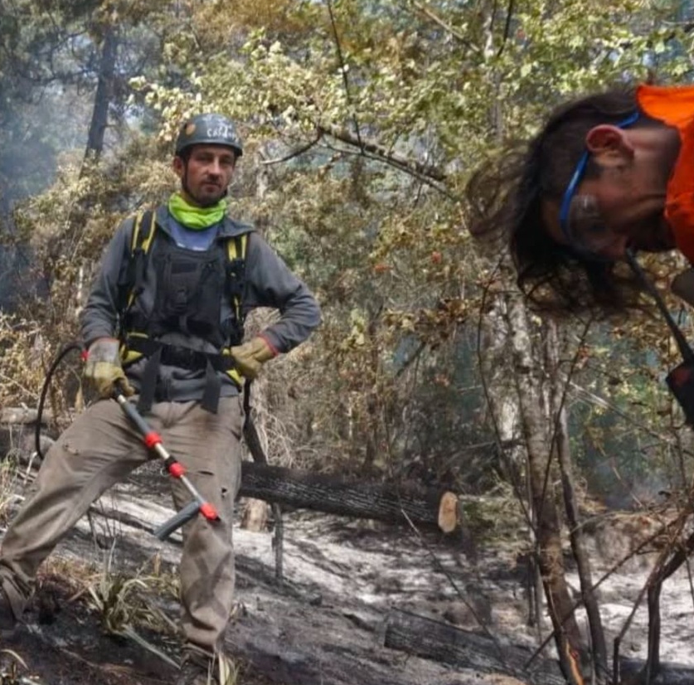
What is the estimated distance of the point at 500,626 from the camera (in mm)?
8162

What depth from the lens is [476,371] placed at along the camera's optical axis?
9.63 metres

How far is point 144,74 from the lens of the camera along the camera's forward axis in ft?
68.2

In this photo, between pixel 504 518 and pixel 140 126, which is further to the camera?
pixel 140 126

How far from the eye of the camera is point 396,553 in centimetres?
1025

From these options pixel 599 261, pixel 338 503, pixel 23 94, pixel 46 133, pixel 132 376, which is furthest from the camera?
pixel 46 133

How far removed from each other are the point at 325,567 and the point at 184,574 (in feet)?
19.8

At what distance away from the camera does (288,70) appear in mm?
7343

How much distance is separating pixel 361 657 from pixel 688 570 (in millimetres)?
1915

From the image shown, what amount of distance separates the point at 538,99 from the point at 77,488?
587 cm

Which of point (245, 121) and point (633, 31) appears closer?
point (245, 121)

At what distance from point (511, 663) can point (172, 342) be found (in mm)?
3125

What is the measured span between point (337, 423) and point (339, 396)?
86 cm

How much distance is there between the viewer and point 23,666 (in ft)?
10.3

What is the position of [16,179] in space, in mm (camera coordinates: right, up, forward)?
(-7664, 3774, 22131)

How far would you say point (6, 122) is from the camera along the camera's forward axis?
21.1 meters

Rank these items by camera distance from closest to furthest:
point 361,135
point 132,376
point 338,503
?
1. point 132,376
2. point 338,503
3. point 361,135

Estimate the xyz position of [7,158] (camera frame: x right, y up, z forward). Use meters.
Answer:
(-7.70, 4.17, 21.70)

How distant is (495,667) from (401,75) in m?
4.78

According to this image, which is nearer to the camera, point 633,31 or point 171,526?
point 171,526

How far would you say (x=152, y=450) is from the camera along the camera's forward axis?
155 inches

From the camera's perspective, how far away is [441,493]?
21.0 feet

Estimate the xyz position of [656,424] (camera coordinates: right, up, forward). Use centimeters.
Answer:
(196, -52, 610)
